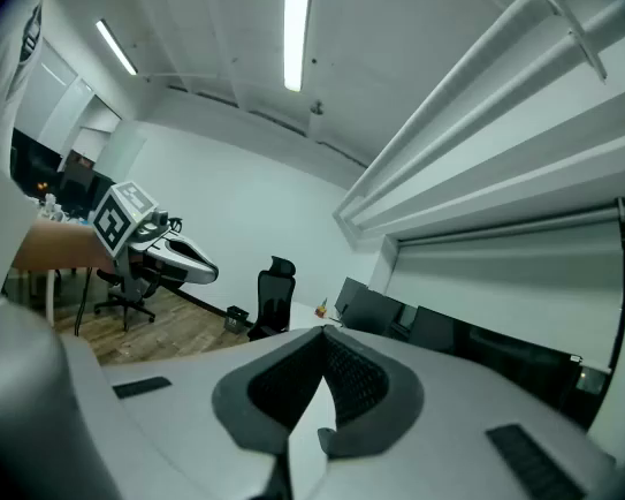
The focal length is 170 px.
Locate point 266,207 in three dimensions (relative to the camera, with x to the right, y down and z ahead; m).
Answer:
(-0.645, -0.578, 2.354)

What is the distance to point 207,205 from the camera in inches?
89.29

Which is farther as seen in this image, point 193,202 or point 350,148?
point 350,148

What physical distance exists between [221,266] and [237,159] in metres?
1.59

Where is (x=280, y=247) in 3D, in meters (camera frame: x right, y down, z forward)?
(-0.437, -0.037, 2.345)

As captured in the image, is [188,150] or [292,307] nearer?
[292,307]

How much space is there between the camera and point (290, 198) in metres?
2.40

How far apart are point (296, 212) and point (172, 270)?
2.25m

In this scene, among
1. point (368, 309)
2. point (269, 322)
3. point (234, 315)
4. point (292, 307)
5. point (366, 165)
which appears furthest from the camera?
point (366, 165)

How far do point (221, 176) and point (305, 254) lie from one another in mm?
1682

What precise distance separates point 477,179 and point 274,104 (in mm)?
2994

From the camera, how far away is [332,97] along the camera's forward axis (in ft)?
5.83

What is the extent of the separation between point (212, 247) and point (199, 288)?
61.5 cm

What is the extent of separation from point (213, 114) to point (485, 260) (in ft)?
13.18

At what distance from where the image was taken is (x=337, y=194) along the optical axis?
8.145 feet

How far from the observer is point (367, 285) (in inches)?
65.46

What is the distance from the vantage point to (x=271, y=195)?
2.37 meters

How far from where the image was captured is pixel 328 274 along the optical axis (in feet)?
7.83

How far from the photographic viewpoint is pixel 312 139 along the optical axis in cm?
253.2

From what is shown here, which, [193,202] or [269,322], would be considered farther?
[193,202]

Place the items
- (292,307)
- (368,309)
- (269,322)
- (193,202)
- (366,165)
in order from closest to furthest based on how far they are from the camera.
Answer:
(368,309), (269,322), (292,307), (193,202), (366,165)

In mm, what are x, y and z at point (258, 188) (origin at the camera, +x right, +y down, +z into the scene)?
(-781, -870, 2360)

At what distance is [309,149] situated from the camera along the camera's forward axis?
2.50 m
